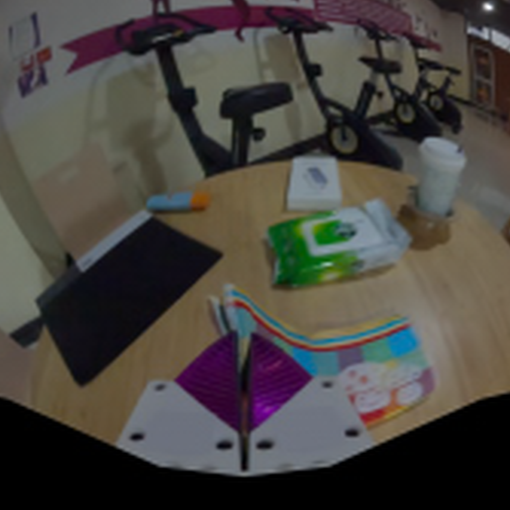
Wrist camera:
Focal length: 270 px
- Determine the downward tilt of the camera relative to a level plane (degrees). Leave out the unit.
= 44
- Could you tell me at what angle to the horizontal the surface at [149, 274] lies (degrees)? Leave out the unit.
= 3
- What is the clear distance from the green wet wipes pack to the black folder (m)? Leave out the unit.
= 0.082
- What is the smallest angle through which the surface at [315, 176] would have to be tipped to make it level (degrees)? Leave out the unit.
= 3
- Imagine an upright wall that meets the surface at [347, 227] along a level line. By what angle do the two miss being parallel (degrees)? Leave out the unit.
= 86
